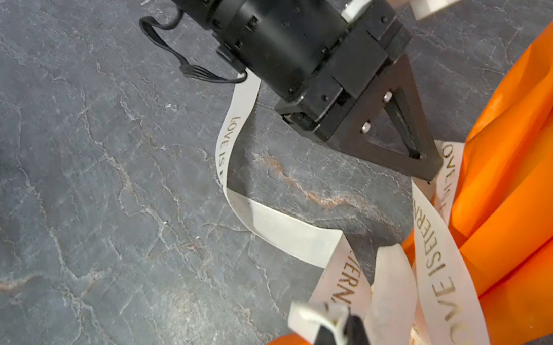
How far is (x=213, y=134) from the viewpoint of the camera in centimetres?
32.8

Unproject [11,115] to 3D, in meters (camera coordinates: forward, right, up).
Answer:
(0.421, -0.277, 0.060)

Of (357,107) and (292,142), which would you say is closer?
(357,107)

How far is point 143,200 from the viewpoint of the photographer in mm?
325

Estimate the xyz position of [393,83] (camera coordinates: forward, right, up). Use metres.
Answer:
(0.173, 0.063, 0.045)

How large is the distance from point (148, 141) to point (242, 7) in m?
0.22

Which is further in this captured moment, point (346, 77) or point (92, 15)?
point (92, 15)

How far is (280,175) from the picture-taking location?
0.954 ft

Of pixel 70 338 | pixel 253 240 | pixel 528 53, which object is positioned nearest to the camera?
pixel 528 53

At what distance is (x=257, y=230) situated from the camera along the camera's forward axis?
279 millimetres

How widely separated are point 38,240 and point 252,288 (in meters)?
0.20

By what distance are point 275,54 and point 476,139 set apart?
12.1cm

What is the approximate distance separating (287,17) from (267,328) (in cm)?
19.4

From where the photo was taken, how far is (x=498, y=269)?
15.1cm

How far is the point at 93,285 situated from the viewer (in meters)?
0.31

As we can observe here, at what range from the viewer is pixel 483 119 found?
210 millimetres

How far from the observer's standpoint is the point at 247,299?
0.865ft

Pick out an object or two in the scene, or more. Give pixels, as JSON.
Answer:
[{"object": "ribbon", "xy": [446, 286]}]
